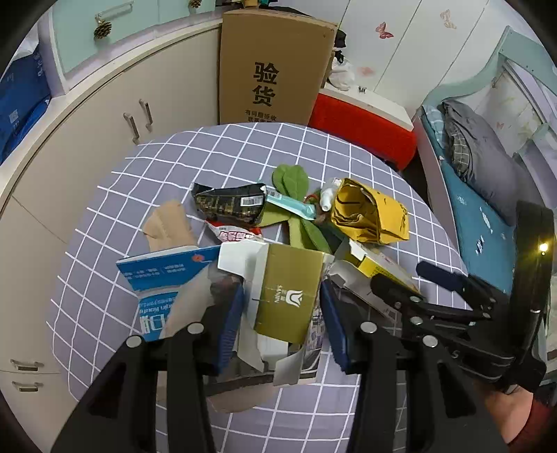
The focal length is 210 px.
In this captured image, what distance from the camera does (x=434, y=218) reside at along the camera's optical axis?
285 mm

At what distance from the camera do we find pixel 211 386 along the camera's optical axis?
122mm

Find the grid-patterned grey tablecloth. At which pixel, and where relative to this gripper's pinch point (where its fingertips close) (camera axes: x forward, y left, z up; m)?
[195,156], offset (0.124, 0.112, 0.135)

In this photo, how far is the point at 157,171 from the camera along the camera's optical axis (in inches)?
9.28

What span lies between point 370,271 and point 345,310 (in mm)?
99

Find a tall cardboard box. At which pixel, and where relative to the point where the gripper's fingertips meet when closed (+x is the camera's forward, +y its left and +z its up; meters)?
[274,66], offset (0.538, 0.022, 0.702)

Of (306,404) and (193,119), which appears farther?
(193,119)

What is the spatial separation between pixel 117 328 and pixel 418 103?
6.182 feet

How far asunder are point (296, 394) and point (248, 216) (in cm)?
17.6

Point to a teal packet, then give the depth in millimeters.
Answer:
(290,204), 209 millimeters

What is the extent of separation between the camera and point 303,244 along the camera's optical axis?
0.684 ft

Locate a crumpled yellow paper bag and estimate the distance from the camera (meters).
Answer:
(370, 212), 0.177 meters

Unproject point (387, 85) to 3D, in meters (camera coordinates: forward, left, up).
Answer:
(1.121, -0.768, 1.050)

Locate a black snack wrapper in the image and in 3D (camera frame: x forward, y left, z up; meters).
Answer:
[231, 204], at (0.195, 0.046, 0.026)

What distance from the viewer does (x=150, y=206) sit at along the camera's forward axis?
0.702 feet

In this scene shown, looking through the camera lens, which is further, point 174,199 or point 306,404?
point 174,199

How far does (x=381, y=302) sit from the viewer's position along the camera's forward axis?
17.8cm

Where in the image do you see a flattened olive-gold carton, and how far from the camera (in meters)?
[288, 292], 0.103 meters

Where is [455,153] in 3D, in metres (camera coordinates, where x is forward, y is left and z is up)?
(0.826, -0.976, 0.442)

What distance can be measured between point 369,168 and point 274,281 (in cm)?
27.0

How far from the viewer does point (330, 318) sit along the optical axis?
8.9 cm

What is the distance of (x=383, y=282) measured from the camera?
14.7 centimetres

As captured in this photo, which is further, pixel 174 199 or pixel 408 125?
pixel 408 125
